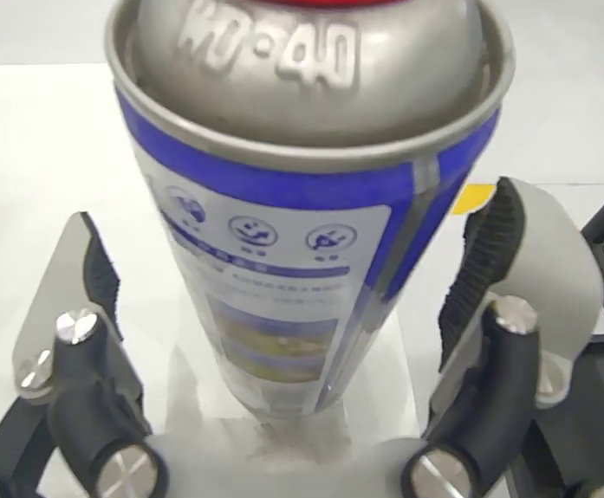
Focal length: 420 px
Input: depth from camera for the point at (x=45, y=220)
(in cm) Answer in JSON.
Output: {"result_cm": 22}
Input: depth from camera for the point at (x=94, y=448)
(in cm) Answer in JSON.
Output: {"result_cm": 7}
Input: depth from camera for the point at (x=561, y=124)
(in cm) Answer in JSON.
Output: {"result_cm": 125}
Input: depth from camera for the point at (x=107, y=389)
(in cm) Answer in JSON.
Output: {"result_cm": 8}
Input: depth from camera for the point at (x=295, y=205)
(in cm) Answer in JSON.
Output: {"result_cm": 6}
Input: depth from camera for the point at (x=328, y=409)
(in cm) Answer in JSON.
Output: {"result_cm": 18}
